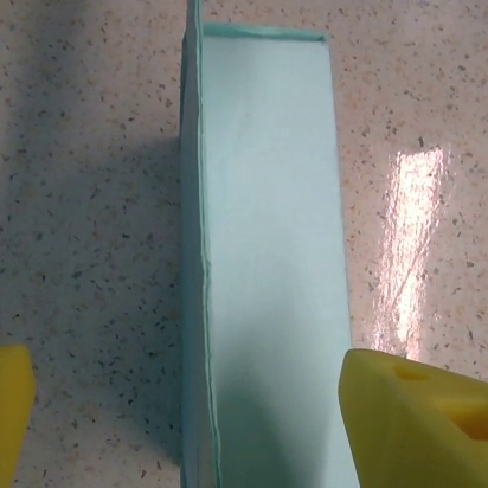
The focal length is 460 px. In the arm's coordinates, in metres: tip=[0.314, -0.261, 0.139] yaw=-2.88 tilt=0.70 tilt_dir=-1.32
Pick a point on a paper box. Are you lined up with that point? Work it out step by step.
Paper box: at (265, 295)
Spot straight below the gripper: (187, 337)
Error right in the image ~ 0.020 m
Error up in the image ~ 0.016 m
Image right, in the arm's axes = (cos(yaw), sin(yaw)) = (cos(-2.88), sin(-2.88)) = (-0.966, -0.259)
Image up, in the arm's axes = (-sin(yaw), cos(yaw)) = (0.259, -0.966)
Move = error right * image right + error up * image up = 0.020 * (-0.966, -0.259) + 0.016 * (0.259, -0.966) = (-0.015, -0.021) m
Goal = tip + move = (0.314, -0.261) + (-0.015, -0.021) = (0.299, -0.282) m
Distance to move = sqrt((-0.015)**2 + (-0.021)**2) = 0.026 m
Lined up (within 0.02 m)? 0.026 >= 0.02, so no
